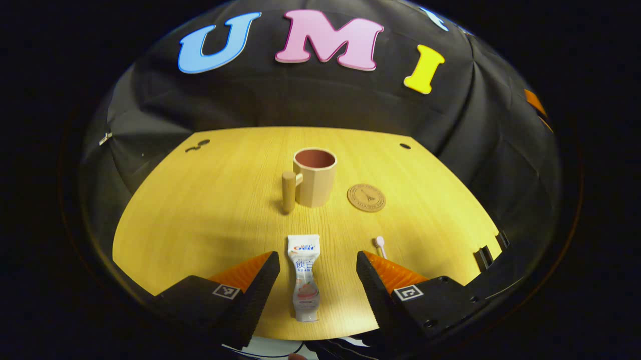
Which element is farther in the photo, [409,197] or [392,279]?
[409,197]

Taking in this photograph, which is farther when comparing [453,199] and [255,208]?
[453,199]

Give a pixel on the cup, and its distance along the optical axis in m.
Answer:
[314, 177], 0.264 m

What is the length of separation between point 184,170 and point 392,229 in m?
0.576

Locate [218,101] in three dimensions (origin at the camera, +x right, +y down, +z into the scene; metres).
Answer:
(-0.393, -0.369, 0.456)

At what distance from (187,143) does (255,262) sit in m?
0.682

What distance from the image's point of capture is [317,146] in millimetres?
517

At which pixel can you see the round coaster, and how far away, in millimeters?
(366,197), 347 millimeters

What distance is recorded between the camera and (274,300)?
164mm

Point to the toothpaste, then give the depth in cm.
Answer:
(305, 277), 18.5 cm

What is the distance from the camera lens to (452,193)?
1.299ft

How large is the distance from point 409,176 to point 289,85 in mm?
537

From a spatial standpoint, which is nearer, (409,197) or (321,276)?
(321,276)

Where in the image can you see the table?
(200, 200)

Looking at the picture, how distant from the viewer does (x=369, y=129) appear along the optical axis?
0.656 meters

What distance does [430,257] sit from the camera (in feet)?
0.751

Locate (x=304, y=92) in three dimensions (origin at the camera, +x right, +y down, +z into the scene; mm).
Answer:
(-54, -383, 493)

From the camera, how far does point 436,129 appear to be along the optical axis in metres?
0.621

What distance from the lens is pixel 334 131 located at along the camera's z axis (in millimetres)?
627

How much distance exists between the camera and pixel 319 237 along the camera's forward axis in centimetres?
24.7

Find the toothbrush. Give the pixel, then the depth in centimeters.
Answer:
(379,244), 24.8 centimeters

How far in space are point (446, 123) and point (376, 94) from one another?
0.457 metres
